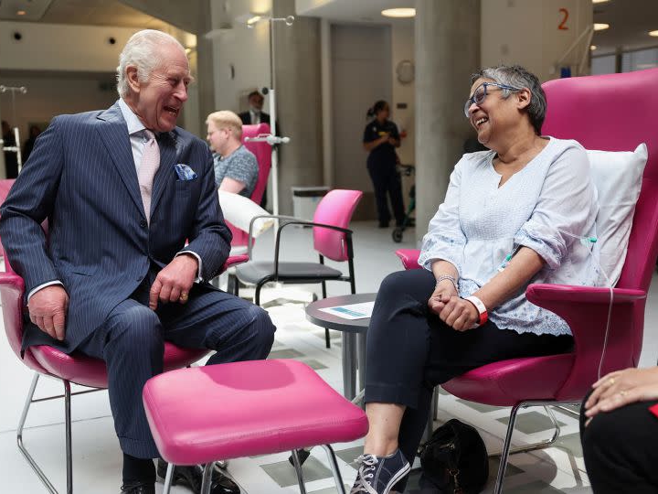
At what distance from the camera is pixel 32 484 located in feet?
7.61

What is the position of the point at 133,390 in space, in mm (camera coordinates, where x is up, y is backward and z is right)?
(-363, -1914, -495)

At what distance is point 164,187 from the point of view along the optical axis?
2266 mm

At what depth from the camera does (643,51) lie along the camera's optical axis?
1586 centimetres

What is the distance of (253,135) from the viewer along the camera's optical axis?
5.35m

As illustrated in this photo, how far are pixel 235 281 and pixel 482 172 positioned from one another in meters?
2.07

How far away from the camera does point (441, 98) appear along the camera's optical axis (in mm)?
7313

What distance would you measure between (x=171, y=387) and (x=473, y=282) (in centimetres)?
94

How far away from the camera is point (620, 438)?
4.15 ft

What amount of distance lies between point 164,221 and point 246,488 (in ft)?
2.76

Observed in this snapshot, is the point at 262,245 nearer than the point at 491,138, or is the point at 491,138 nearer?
the point at 491,138

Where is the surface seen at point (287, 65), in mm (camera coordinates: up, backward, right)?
(2489, -10264, -569)

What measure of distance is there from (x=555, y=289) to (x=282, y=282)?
6.44 ft

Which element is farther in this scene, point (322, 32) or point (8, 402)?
point (322, 32)

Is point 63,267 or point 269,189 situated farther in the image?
point 269,189

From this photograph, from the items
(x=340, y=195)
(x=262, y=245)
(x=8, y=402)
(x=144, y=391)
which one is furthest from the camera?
(x=262, y=245)

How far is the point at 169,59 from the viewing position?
2.22 m

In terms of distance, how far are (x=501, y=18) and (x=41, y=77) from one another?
537 inches

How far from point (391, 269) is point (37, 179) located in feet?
13.7

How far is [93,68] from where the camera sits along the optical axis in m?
16.3

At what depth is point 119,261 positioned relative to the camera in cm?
219

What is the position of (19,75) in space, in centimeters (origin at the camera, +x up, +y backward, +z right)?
(400, -1767, -722)

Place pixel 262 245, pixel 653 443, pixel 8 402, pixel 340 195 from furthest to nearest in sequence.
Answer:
pixel 262 245 → pixel 340 195 → pixel 8 402 → pixel 653 443
